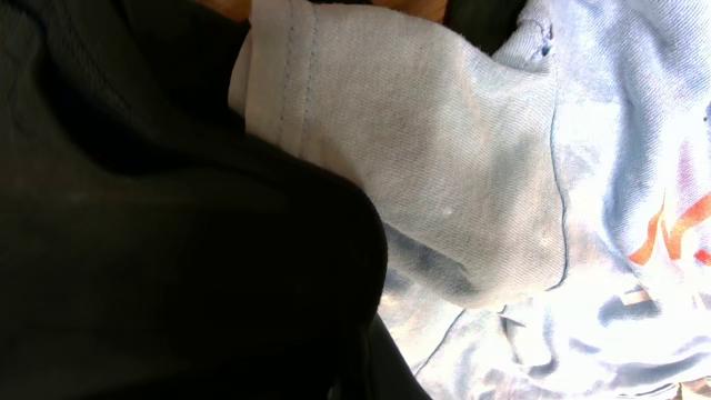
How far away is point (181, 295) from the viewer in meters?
0.116

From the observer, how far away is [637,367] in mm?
230

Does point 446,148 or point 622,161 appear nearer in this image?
point 446,148

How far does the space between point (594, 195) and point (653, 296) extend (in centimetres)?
7.5

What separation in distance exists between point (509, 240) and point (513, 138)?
3.4 centimetres

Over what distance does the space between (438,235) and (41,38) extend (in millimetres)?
118

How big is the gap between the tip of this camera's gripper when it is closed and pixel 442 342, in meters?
0.121

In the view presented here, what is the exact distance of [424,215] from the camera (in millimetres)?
104

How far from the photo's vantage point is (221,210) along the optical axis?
106mm

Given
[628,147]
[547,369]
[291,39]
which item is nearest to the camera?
[291,39]

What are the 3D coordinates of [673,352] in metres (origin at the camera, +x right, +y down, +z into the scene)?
(0.198, 0.095, 0.220)

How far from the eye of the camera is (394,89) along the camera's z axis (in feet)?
0.312

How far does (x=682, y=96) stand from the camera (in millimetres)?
119

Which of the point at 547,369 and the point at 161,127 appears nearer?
the point at 161,127

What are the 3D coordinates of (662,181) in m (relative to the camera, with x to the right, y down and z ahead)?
(0.120, -0.007, 0.138)

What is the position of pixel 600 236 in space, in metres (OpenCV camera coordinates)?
(0.107, 0.016, 0.154)

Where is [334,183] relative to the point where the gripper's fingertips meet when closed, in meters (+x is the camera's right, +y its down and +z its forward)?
(-0.005, -0.039, 0.004)

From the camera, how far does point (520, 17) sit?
0.106 metres

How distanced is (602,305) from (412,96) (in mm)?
168

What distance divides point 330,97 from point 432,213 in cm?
4.4

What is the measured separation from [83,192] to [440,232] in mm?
104

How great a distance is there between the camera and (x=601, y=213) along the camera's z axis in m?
0.150

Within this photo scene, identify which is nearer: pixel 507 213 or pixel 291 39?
pixel 291 39

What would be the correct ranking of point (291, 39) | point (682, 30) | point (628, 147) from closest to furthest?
point (291, 39), point (682, 30), point (628, 147)

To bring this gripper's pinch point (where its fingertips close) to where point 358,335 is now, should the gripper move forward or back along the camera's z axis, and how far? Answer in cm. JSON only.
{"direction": "back", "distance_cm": 1.7}

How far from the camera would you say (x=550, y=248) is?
12.4 cm

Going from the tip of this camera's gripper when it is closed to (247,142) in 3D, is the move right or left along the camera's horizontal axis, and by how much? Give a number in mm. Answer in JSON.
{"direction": "left", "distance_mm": 27}
